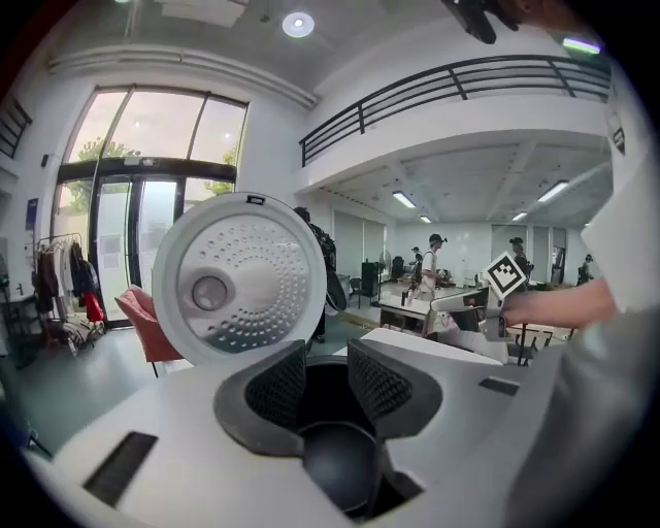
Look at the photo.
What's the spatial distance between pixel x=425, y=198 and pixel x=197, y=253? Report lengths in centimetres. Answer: 474.3 cm
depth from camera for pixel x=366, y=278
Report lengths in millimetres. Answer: Close to 4542 mm.
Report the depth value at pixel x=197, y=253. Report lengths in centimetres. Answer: Pixel x=197, y=253 sits about 15.6 cm away.
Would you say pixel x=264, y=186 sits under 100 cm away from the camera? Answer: No.
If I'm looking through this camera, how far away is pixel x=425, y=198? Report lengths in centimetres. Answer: Depth: 356.0 cm.
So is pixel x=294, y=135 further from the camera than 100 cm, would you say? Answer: Yes.
